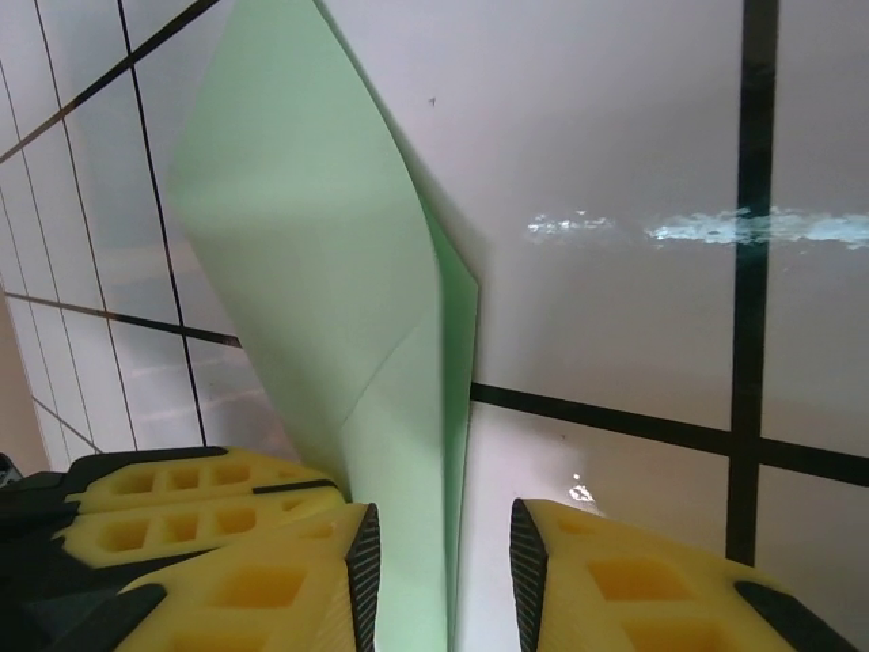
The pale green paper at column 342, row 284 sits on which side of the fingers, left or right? left
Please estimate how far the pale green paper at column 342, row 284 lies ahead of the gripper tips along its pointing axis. ~57 mm
